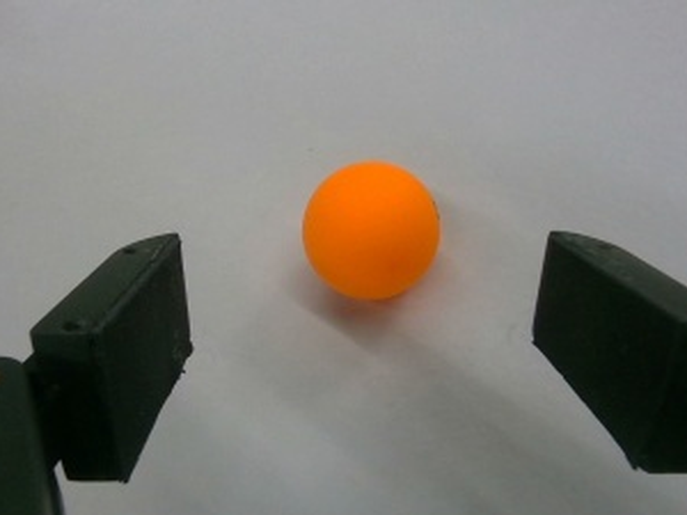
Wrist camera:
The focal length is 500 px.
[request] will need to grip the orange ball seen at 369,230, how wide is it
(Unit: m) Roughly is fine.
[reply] 0.04m
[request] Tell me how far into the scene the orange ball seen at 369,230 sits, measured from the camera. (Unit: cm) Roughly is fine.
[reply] The orange ball seen at 369,230 sits about 13cm away.
